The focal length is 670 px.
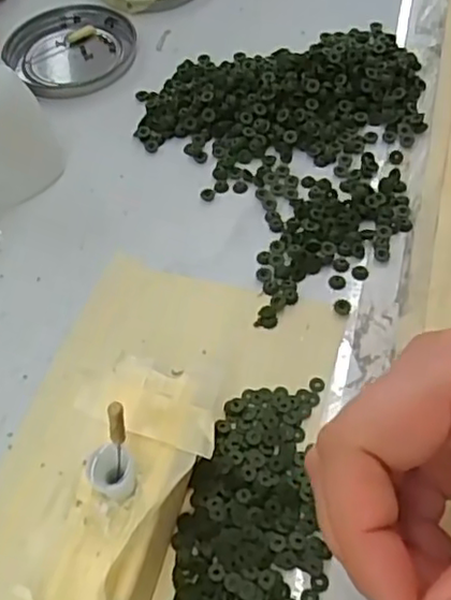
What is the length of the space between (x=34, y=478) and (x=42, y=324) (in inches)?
2.63

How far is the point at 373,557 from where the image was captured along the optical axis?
0.533 feet

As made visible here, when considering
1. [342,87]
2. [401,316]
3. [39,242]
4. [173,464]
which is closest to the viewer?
[173,464]

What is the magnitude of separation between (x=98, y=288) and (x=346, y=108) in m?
0.159

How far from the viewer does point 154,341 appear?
28.3 cm

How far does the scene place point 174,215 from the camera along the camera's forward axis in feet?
1.050

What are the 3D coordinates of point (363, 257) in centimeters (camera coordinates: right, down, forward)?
(6.1, -2.0, 29.7)

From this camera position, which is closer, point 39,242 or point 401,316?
point 401,316

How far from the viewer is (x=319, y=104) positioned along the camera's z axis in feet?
1.118

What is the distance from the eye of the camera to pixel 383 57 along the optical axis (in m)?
0.354

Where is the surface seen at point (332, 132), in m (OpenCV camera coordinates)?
(0.055, -0.086, 0.336)

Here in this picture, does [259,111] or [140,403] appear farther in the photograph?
[259,111]

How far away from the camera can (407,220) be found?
0.305m

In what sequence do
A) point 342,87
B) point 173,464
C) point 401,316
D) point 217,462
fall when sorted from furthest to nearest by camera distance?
1. point 342,87
2. point 401,316
3. point 217,462
4. point 173,464

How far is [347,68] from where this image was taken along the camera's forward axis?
34.3 cm

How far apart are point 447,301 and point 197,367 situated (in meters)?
0.107

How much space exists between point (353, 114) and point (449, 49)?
0.255 feet

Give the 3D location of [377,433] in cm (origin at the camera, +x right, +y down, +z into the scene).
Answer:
(3.7, 3.2, 17.0)

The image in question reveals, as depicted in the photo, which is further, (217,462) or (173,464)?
(217,462)

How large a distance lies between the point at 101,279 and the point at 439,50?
9.05 inches

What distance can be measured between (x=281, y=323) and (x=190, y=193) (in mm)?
85

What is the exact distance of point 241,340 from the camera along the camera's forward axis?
28.1 cm

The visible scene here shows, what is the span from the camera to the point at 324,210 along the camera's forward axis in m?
0.307
